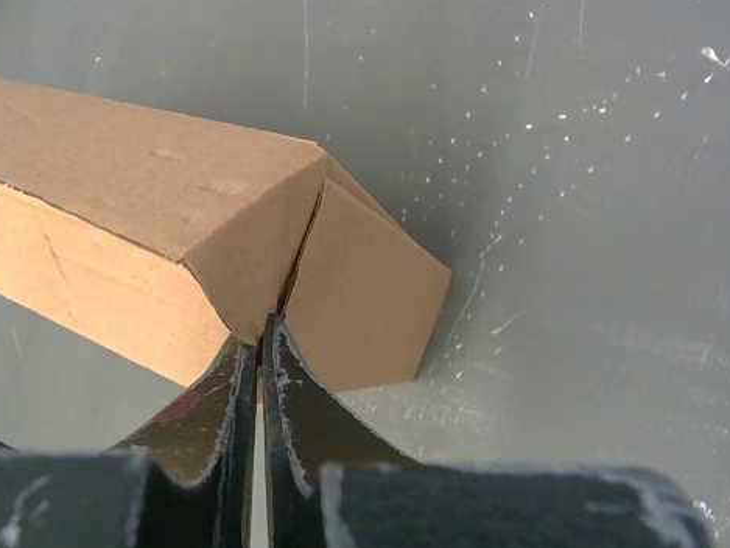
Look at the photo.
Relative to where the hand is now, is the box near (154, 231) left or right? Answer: Left for the box near (154, 231).
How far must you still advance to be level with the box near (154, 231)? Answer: Estimated 0.010 m.
